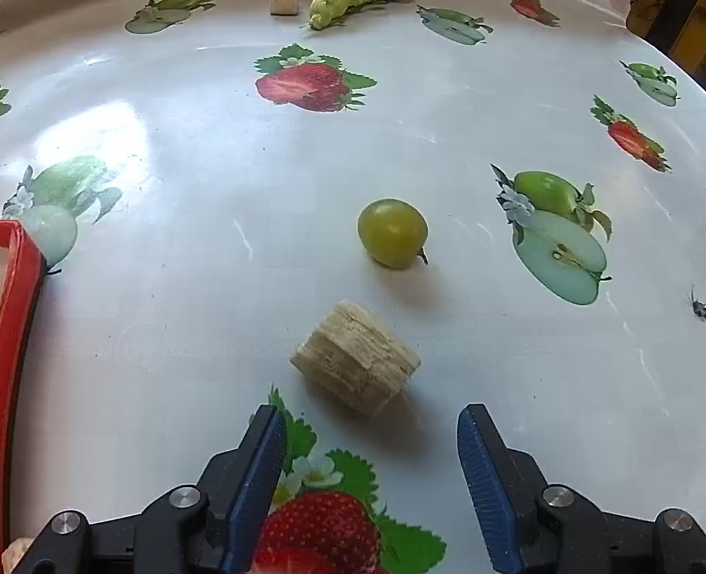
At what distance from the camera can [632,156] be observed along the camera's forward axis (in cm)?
26.8

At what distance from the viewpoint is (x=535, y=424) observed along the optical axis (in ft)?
0.482

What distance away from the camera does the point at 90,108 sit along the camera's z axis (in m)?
0.217

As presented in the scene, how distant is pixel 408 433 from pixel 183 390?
0.265ft

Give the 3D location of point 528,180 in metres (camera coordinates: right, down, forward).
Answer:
(0.100, -0.062, 0.223)

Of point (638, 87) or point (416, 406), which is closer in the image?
point (416, 406)

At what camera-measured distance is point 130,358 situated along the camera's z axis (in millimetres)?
141

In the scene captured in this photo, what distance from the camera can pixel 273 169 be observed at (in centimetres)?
19.9

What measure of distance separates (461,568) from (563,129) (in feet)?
0.924

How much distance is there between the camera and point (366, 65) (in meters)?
0.266

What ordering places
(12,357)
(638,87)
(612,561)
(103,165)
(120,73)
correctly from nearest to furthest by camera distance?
1. (612,561)
2. (12,357)
3. (103,165)
4. (120,73)
5. (638,87)

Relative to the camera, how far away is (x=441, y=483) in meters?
0.132

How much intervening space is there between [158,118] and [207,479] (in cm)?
20.8

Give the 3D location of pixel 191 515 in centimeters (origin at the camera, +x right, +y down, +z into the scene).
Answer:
(-3.2, 4.4, 7.0)

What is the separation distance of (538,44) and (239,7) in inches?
11.60

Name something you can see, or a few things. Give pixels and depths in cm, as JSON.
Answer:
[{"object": "glossy tablecloth", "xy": [173, 144], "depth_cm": 20.3}]

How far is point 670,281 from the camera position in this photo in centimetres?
20.1

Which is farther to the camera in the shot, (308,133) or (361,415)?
(308,133)
